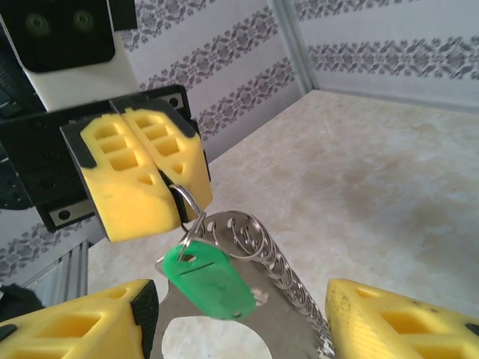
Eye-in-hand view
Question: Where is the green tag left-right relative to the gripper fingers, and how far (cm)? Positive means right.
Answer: -1.4

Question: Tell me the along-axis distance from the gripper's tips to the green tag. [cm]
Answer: 1.7

